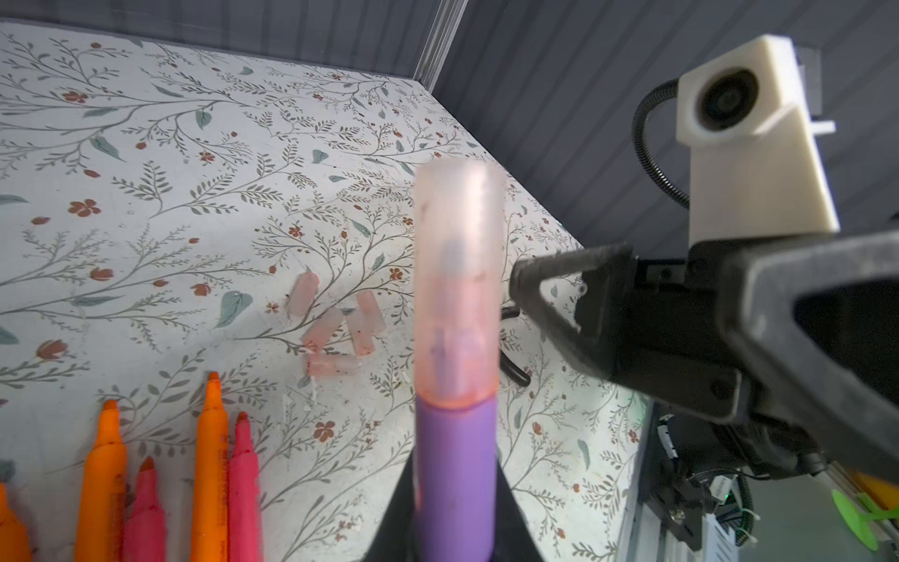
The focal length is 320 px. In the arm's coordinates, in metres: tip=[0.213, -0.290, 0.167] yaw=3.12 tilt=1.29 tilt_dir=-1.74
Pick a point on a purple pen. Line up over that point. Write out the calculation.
Purple pen: at (466, 467)
Spot straight below the gripper: (337, 538)
Offset right in the picture ≈ -0.021 m (measured parallel to the ground, though from here the point appears right of the landing spot)
Offset up in the picture ≈ -0.017 m (measured parallel to the ground, though from here the point appears above the landing spot)
Picture right, in the arm's axes = (cos(yaw), sin(yaw)) = (cos(3.12), sin(3.12)) = (-1.000, 0.022)
Picture up, in the arm's axes = (-sin(yaw), cos(yaw)) = (-0.022, -1.000)
Move = offset right · picture right + offset up · picture up = -0.021 · (-1.000, 0.022) + (-0.017) · (-0.022, -1.000) = (0.021, 0.017) m
Target = tip + move = (0.213, -0.290) + (0.021, 0.017) = (0.234, -0.273) m
Distance to move = √(0.021² + 0.017²) = 0.027 m
Lined up before moving (within 0.02 m)? 0.027 ≥ 0.02, so no
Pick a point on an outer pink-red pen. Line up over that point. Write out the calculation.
Outer pink-red pen: at (245, 520)
Spot straight below the gripper: (337, 538)
Offset right in the picture ≈ -0.053 m
Offset up in the picture ≈ 0.002 m
Picture right, in the arm's axes = (cos(yaw), sin(yaw)) = (cos(3.12), sin(3.12)) = (-1.000, 0.022)
Picture up, in the arm's axes = (-sin(yaw), cos(yaw)) = (-0.022, -1.000)
Move = offset right · picture right + offset up · picture up = -0.053 · (-1.000, 0.022) + 0.002 · (-0.022, -1.000) = (0.053, -0.003) m
Target = tip + move = (0.213, -0.290) + (0.053, -0.003) = (0.266, -0.293) m
Distance to move = √(0.053² + (-0.003)²) = 0.053 m
Lined up before moving (within 0.02 m)? 0.053 ≥ 0.02, so no
